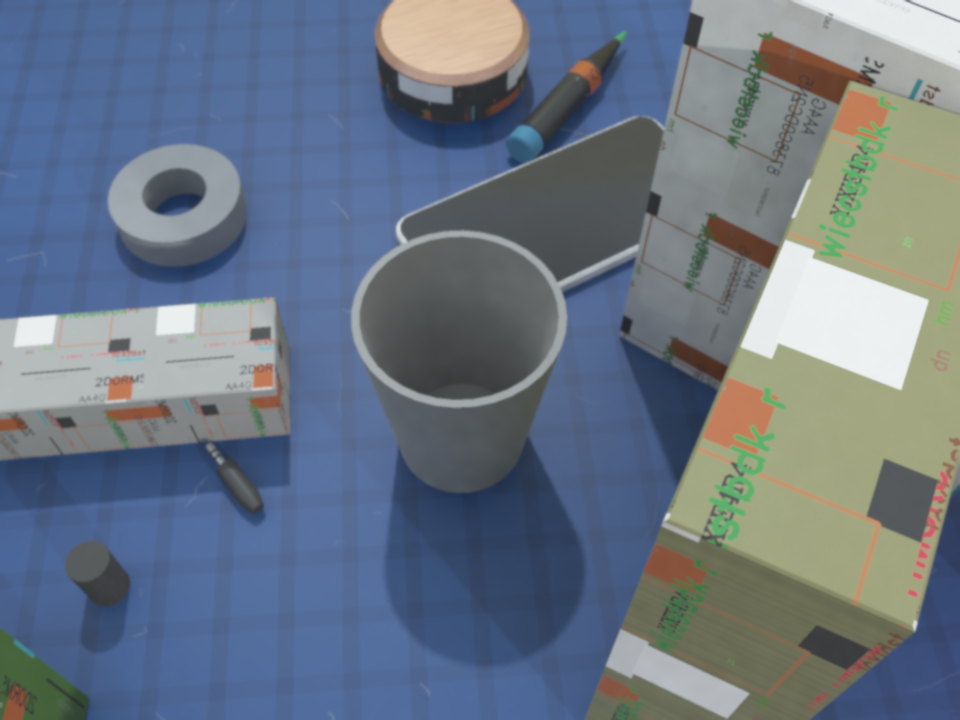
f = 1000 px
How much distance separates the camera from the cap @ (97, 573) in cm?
38.6 cm

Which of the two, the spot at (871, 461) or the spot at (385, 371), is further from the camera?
The spot at (385, 371)

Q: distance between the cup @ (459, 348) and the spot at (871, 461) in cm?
23.8 cm

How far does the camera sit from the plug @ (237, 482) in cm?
42.8 cm

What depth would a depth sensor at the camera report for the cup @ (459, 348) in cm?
44.2 cm

